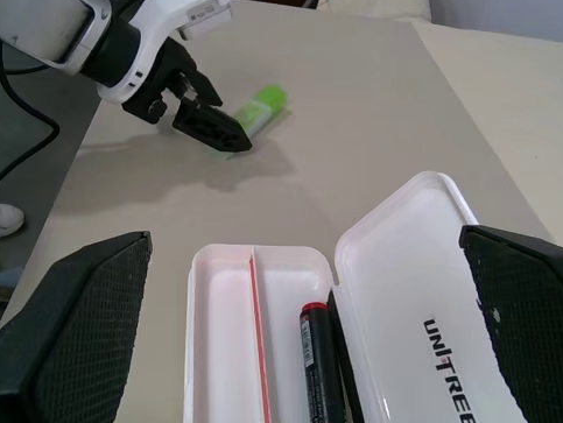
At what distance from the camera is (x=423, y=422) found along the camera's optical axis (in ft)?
0.679

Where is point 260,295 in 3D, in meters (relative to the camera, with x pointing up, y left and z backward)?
(-0.053, 0.013, -0.289)

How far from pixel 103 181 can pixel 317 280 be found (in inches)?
7.18

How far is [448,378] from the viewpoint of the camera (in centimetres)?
20.4

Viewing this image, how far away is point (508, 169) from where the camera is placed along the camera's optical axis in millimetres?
425

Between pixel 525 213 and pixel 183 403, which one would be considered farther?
pixel 525 213

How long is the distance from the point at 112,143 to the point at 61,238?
0.109 meters

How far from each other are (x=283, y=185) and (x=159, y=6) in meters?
0.158

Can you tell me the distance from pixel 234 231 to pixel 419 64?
37.4 centimetres

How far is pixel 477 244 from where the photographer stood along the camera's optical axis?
0.318ft

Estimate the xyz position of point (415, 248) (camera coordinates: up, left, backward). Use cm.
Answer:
(-2.0, -7.1, -24.4)

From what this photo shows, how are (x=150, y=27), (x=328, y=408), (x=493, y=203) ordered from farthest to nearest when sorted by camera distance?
(x=493, y=203)
(x=150, y=27)
(x=328, y=408)

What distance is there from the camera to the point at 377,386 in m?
0.235

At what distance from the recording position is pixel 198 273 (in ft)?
0.917

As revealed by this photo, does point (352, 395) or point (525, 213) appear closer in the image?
point (352, 395)

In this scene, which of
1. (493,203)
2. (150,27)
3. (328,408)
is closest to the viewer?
(328,408)

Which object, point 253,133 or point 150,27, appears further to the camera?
point 253,133

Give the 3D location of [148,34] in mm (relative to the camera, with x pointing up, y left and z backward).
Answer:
(120, 90, -306)

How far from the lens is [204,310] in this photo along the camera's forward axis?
0.278 meters

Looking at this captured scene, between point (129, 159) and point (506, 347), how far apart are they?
33.8cm

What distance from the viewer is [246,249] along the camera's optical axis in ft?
0.957

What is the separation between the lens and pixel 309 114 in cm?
44.5
